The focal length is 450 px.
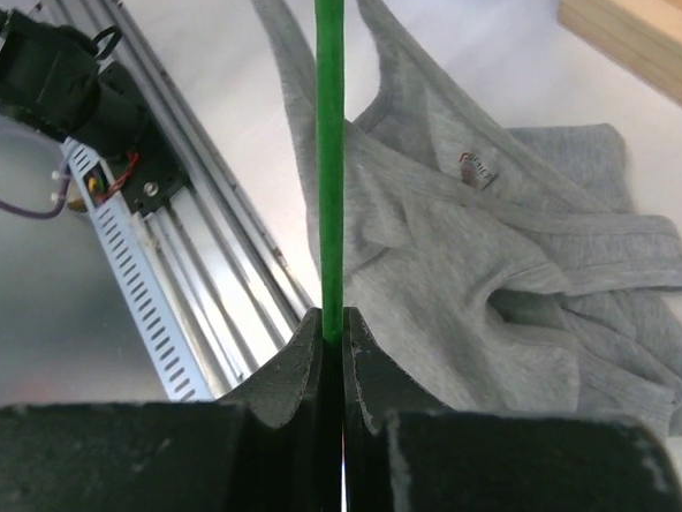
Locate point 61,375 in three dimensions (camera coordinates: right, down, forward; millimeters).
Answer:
(-277, 118, 447)

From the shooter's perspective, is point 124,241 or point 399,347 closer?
point 399,347

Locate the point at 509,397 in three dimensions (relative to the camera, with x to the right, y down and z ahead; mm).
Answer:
(91, 76, 241)

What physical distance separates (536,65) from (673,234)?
0.166m

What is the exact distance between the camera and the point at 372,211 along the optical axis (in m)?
0.275

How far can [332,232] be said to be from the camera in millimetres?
108

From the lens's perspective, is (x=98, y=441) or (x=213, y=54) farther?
(x=213, y=54)

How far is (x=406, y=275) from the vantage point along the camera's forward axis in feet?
0.910

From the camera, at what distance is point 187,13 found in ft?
1.644

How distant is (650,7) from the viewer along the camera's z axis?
26.8cm

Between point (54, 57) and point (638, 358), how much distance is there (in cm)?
45.7

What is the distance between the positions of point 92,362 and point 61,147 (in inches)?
10.30

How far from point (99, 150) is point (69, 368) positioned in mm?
218

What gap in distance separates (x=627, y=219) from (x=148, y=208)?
1.311ft

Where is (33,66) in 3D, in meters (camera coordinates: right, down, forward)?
(-0.237, -0.146, 0.348)

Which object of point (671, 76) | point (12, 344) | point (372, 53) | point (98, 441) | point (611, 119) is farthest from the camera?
point (12, 344)

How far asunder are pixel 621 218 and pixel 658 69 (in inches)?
4.44

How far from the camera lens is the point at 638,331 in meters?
0.256

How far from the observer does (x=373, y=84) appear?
0.388m

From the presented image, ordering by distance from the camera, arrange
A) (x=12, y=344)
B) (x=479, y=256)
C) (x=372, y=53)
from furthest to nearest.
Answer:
(x=12, y=344) > (x=372, y=53) > (x=479, y=256)

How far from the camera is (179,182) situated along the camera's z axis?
1.426 ft

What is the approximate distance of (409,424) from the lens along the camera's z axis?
0.110ft

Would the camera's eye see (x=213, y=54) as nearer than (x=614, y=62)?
No
